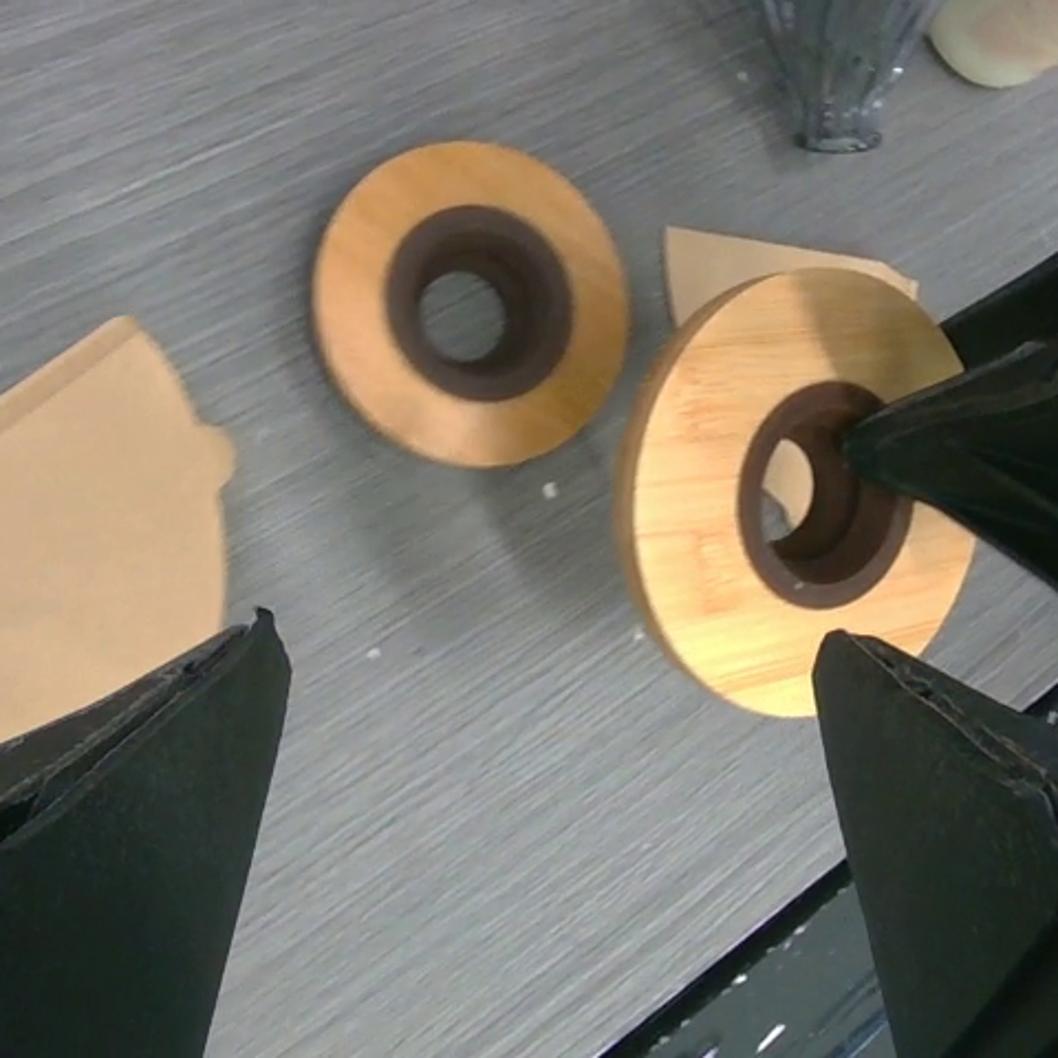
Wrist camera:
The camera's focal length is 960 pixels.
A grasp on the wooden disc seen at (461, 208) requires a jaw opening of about 100 mm.
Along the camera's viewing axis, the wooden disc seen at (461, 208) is 291 mm out.
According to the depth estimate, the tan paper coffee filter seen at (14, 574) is 270 mm from the camera.
